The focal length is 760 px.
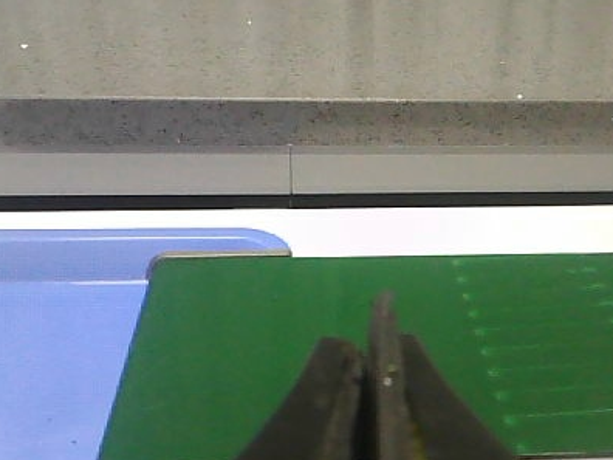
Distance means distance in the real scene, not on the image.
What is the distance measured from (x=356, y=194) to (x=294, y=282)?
0.685 feet

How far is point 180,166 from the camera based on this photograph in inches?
23.33

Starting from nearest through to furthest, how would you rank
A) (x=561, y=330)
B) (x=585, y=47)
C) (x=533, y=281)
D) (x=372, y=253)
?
(x=561, y=330) → (x=533, y=281) → (x=372, y=253) → (x=585, y=47)

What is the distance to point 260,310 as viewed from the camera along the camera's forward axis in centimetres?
39.4

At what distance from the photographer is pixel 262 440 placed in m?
0.083

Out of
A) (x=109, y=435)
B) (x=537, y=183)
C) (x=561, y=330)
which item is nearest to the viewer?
(x=109, y=435)

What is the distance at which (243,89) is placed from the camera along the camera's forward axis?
575 millimetres

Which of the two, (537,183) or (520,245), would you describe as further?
(537,183)

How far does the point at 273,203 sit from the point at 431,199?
12.8cm

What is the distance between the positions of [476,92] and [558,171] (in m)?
0.097

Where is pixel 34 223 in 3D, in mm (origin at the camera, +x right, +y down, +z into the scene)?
(-202, -5, 591)

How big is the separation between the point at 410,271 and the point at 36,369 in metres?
0.220

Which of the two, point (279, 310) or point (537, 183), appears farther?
point (537, 183)

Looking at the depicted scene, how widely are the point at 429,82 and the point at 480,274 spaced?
0.218 metres

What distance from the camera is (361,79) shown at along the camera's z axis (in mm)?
592

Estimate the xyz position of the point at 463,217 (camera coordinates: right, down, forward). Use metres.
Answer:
(0.125, -0.010, 0.600)

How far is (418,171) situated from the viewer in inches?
23.52

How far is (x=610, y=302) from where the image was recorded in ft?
1.302

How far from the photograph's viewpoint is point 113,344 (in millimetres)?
469

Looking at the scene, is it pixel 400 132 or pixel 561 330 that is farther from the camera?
pixel 400 132

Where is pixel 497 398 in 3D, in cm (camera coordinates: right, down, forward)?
(8.6, 7.5, 33.8)

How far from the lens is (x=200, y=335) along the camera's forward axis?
14.86 inches

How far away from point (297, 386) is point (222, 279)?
32.3 cm
